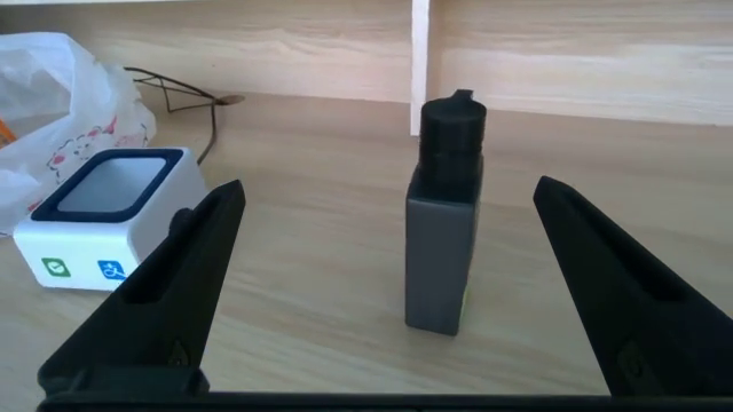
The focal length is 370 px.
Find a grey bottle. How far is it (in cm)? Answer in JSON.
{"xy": [444, 258], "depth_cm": 19.9}
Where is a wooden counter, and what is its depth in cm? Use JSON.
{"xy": [321, 285], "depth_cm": 28.0}
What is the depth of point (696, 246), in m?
0.276
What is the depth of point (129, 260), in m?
0.268
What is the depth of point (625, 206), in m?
0.316
